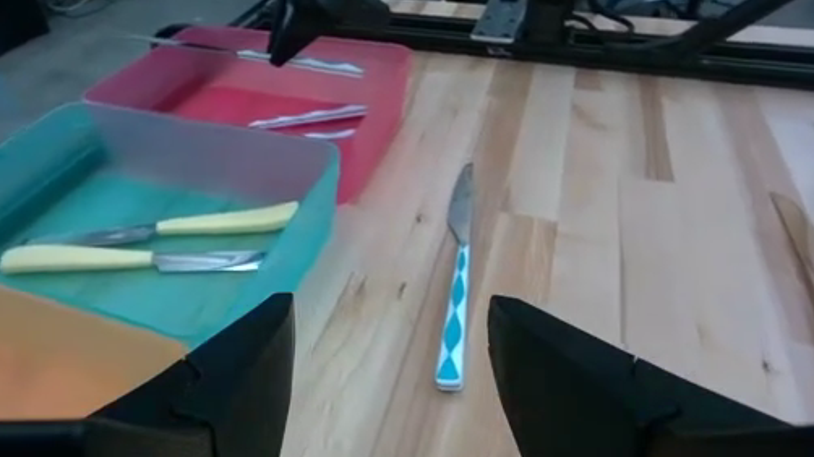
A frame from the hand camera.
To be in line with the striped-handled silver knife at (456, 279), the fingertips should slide 64 mm right.
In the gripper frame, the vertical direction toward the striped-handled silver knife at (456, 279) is down.
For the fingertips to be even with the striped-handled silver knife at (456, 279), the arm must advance 217 mm.
